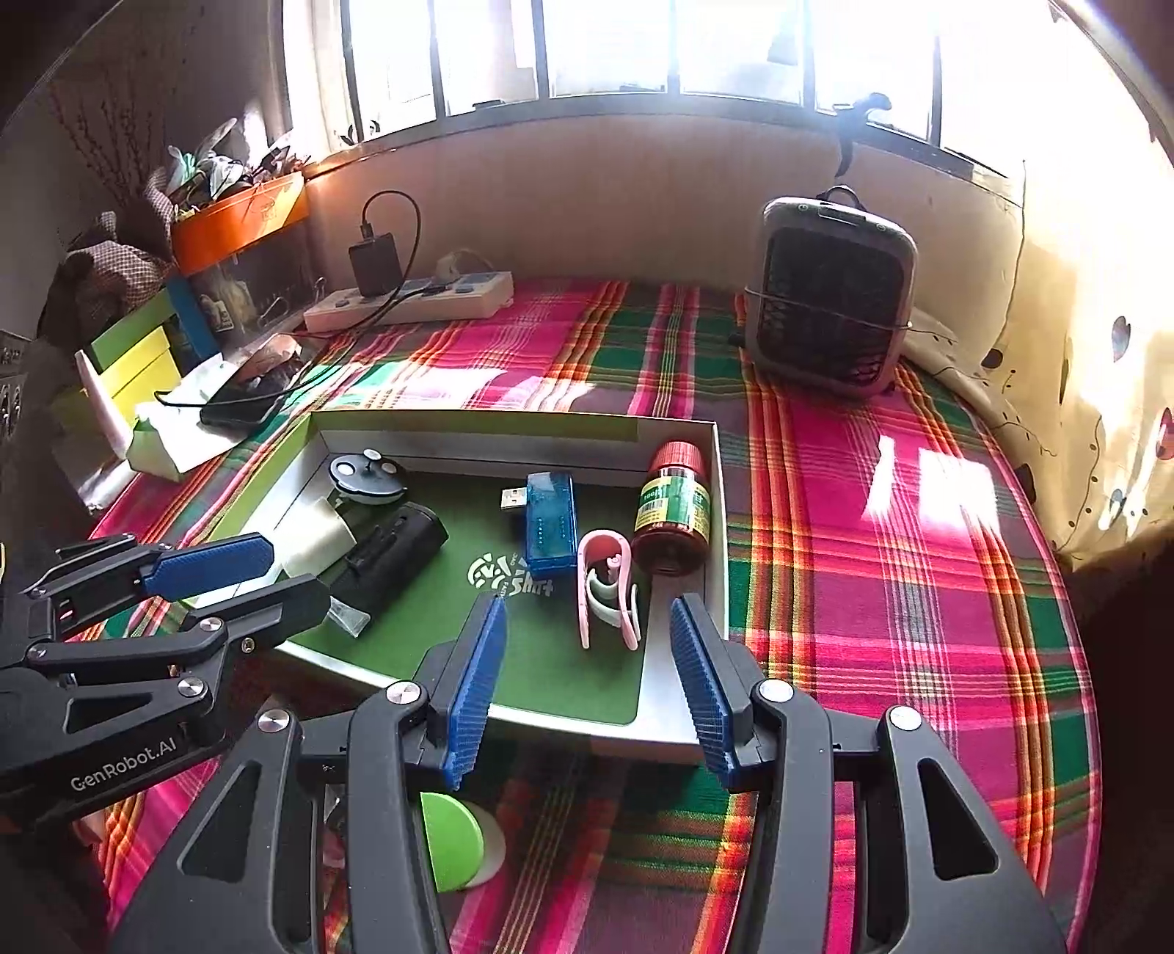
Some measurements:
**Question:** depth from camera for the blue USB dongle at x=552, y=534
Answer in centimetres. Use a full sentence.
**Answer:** Seen from the camera, the blue USB dongle at x=552, y=534 lies at a depth of 19.3 cm.

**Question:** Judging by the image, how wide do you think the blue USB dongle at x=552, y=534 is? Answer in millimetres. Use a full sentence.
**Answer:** The span of the blue USB dongle at x=552, y=534 from edge to edge is 22 mm.

